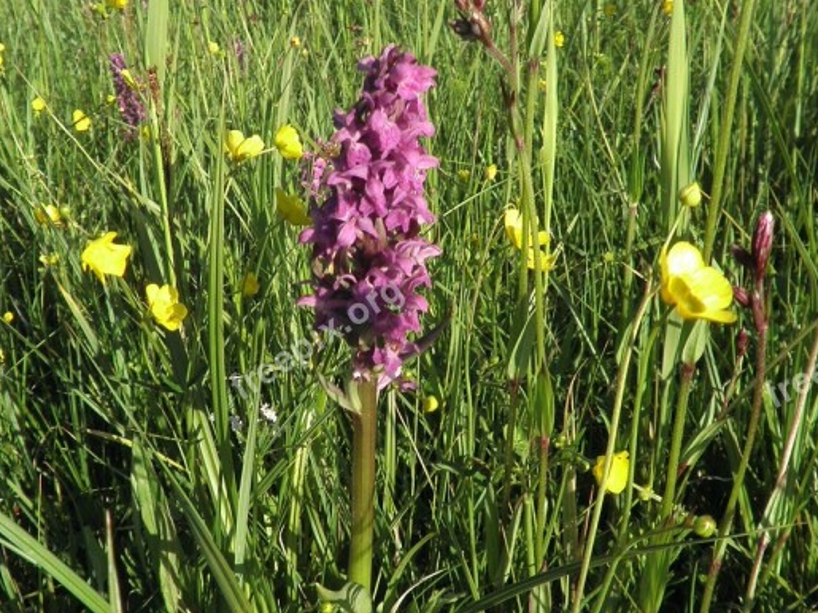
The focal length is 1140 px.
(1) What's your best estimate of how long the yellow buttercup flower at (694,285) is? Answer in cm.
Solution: About 2.4 cm
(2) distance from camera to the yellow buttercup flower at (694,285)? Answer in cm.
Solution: About 28.5 cm
